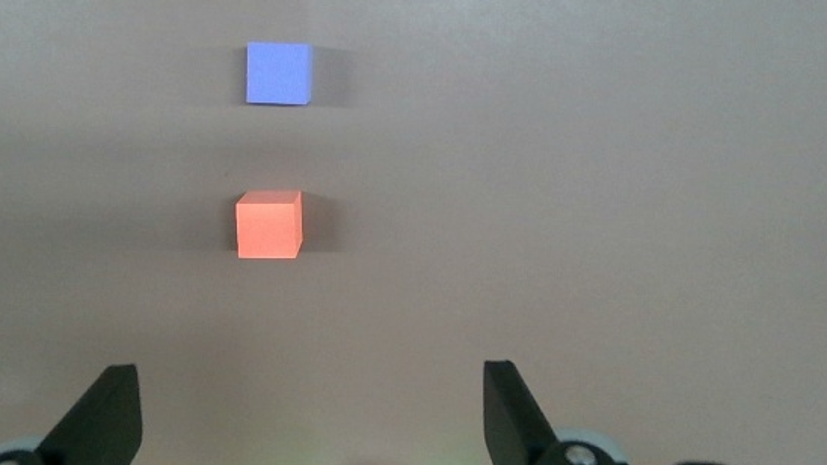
The gap between the jaw tips and the small light sky-blue matte cube seen at column 278, row 67 is about 44.9 centimeters.
